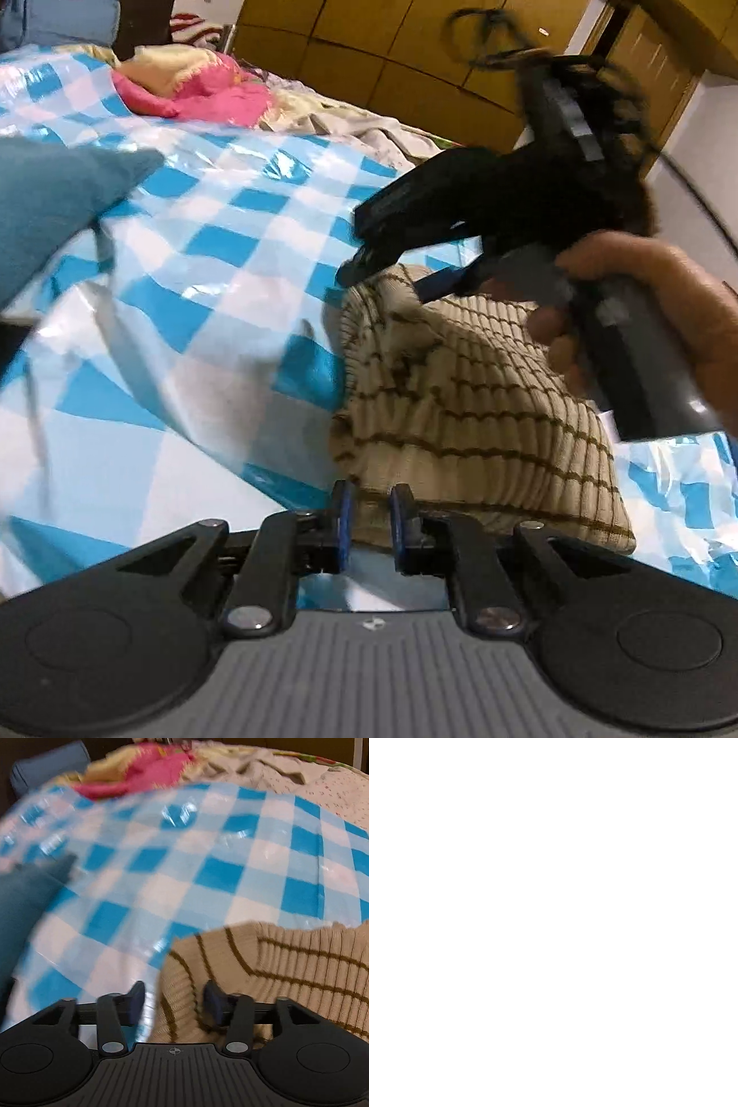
which one closer to camera, pixel (283, 1077) or pixel (129, 915)? Answer: Pixel (283, 1077)
Estimate the camera's range to the blue-and-white checked sheet @ (221, 872). Report lengths in centimeters. Answer: 26.4cm
Depth reading at pixel (310, 981) (centimeters)? Answer: 13.3cm
Please tell me whether pixel (108, 878) or pixel (166, 904) is farther from the camera. Answer: Pixel (108, 878)
In three-dimensional space, how far apart are the blue-and-white checked sheet @ (221, 872) and pixel (283, 1077) (centimeters)? Answer: 24.8cm
the depth at pixel (30, 890) (centimeters)? Answer: 25.1cm
